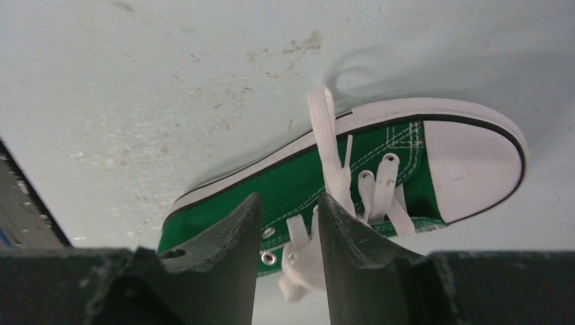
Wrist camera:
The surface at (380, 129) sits 17.1cm from the camera.
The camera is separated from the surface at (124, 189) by 25.2cm.
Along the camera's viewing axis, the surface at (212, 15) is 18.0cm out.
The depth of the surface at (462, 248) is 23.9cm.
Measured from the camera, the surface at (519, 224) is 22.2cm away.
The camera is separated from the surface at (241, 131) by 21.3cm.
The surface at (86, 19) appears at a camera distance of 19.0cm.
